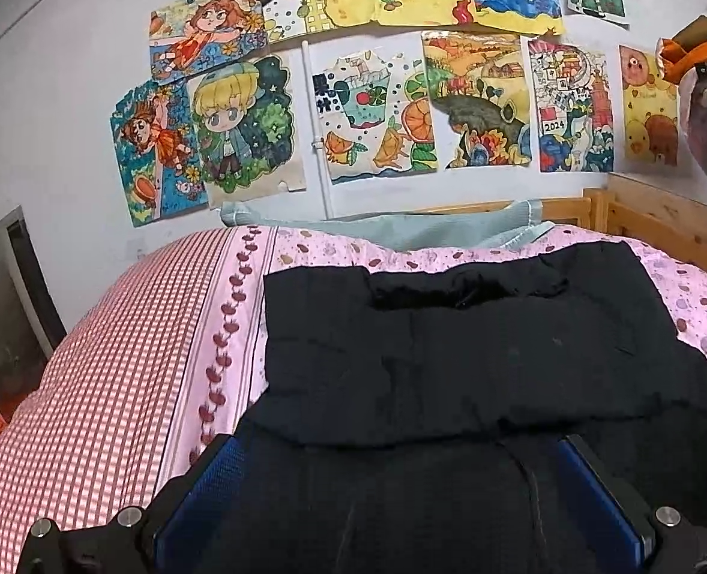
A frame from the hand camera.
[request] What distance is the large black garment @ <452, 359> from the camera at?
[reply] 30.3 cm.
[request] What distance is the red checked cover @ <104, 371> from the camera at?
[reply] 30.8 cm.
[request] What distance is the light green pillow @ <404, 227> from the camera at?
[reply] 77.9 cm.
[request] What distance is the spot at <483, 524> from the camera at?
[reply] 17.7 cm.
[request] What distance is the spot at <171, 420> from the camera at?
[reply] 27.3 cm.
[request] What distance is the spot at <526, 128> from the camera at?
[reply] 80.5 cm.
